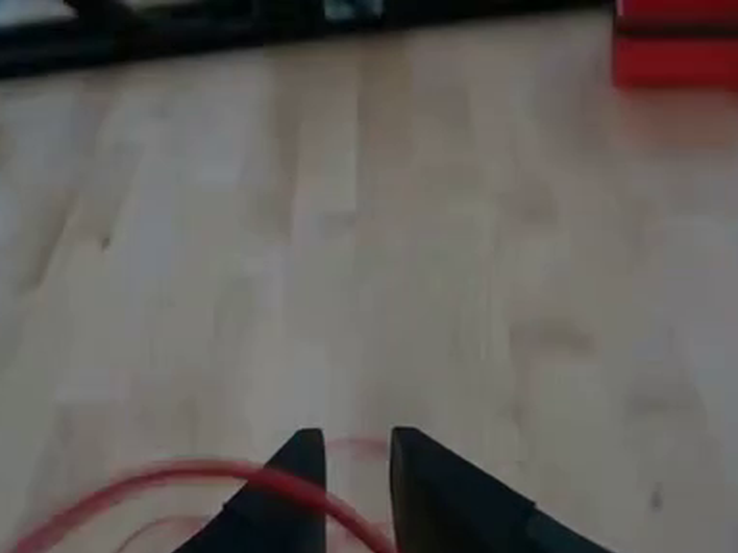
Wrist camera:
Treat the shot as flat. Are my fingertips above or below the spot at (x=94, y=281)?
Below.

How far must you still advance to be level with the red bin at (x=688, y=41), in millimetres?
Approximately 355 millimetres.

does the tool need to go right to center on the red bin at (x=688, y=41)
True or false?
True.

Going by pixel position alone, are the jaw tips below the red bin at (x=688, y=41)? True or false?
True.

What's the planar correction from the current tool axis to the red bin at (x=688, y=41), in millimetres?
Right 244 millimetres, up 102 millimetres.

